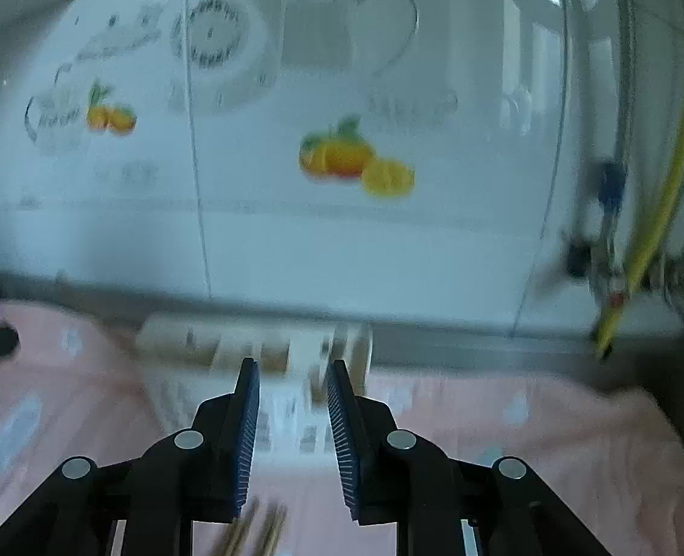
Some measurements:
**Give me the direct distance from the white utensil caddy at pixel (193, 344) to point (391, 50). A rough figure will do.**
310 millimetres.

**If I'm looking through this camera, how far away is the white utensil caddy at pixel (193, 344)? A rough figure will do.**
320 millimetres.

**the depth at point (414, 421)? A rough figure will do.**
393 millimetres.

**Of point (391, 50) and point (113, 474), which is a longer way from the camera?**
Point (391, 50).

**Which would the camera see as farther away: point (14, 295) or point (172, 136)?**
Point (14, 295).

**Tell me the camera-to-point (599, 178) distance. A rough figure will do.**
287 millimetres.

